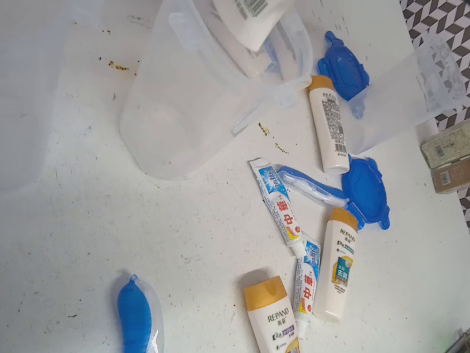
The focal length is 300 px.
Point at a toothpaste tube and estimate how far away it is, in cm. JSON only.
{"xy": [273, 190], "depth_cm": 31.8}
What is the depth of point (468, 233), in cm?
60.6
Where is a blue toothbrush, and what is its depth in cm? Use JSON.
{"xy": [134, 309], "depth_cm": 20.6}
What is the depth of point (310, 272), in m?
0.321
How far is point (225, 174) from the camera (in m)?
0.298
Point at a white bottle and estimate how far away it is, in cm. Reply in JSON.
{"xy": [270, 311], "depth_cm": 26.4}
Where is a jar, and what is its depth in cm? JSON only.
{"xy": [460, 141], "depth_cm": 52.5}
